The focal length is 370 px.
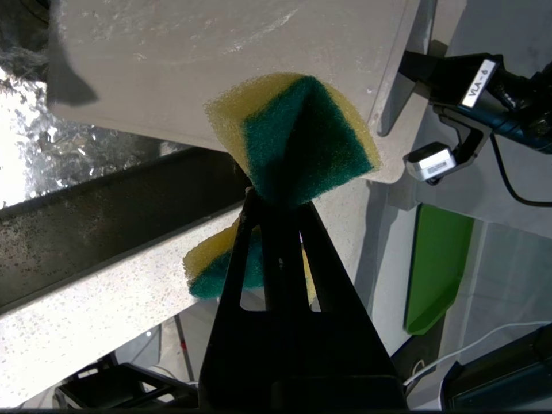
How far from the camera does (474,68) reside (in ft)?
1.184

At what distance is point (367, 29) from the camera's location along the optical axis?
37.0 centimetres

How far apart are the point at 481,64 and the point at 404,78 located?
0.069 meters

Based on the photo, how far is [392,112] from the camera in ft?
1.338

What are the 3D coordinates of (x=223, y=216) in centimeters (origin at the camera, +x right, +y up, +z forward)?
(-6.3, -1.1, 44.7)

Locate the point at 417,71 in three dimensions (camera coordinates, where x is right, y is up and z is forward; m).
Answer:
(0.143, 0.138, 0.394)

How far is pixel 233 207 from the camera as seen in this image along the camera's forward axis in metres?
0.458

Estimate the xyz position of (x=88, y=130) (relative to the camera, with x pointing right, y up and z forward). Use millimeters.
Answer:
(-266, 108, 510)

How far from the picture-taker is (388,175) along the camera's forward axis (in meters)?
0.446

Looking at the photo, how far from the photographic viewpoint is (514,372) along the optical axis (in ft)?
1.512

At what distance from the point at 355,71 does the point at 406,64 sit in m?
0.060

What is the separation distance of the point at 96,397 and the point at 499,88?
882 mm

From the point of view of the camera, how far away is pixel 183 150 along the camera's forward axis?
2.064 feet

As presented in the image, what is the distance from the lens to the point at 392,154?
430mm

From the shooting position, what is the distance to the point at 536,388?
44.8cm
